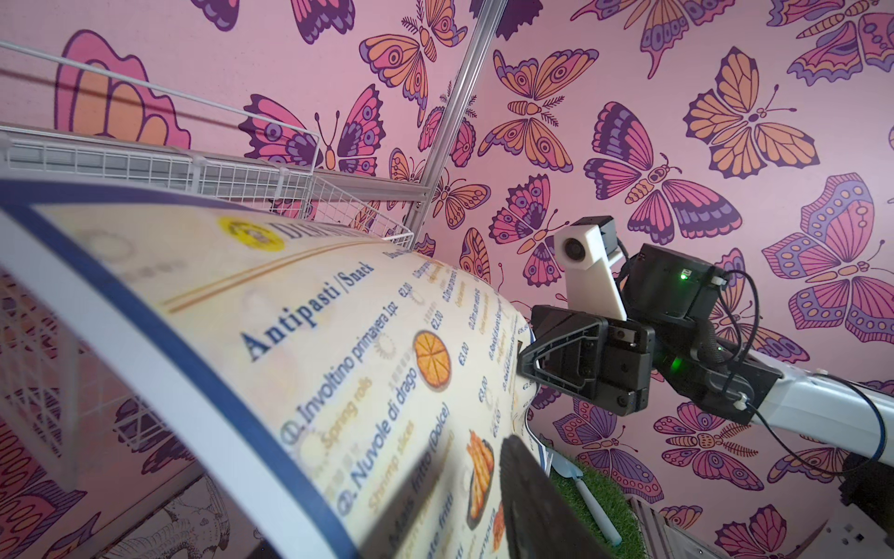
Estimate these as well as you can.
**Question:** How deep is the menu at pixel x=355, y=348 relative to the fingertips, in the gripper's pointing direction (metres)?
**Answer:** Roughly 0.005m ahead of the tips.

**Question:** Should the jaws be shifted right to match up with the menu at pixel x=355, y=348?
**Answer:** No.

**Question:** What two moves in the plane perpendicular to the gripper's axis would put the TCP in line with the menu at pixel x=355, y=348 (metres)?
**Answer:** Go 0.021m left and 0.033m up.

